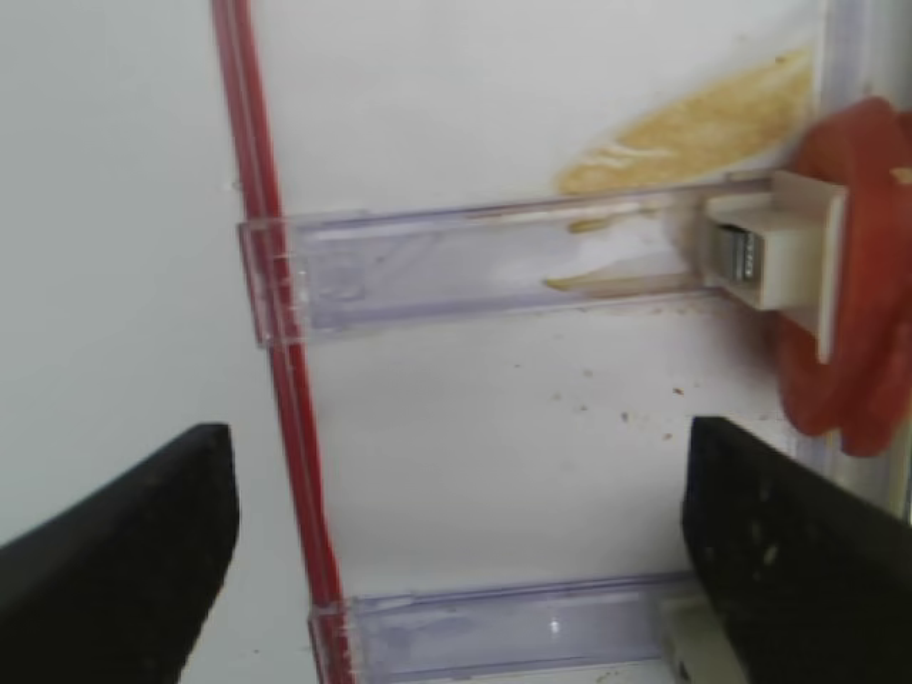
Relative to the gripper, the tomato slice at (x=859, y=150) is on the right.
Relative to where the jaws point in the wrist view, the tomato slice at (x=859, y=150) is 5 cm up.
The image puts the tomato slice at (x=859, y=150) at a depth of 16 cm.
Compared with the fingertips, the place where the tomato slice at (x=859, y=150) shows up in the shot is higher.
